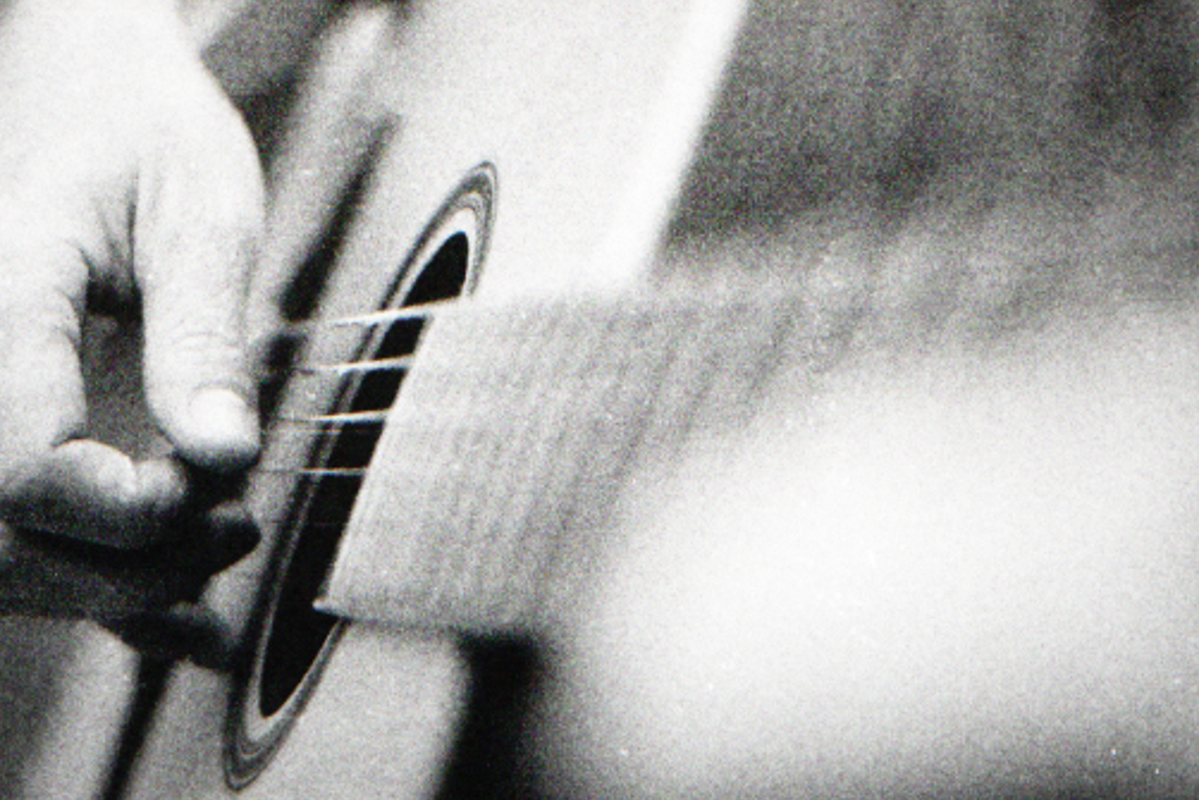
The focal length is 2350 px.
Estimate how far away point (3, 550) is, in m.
0.40
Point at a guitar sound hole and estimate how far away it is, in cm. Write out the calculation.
Location: (342, 483)
Endpoints: (251, 770), (457, 230)
Size in pixels = sqrt((457 - 251)^2 + (770 - 230)^2) = 578 px
Physical size: about 9.7 cm
Distance = focal length * physical size / size in pixels = 2350 * 9.7 / 578 = 39.4 cm
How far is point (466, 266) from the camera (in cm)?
39.2
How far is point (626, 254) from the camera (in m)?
0.37
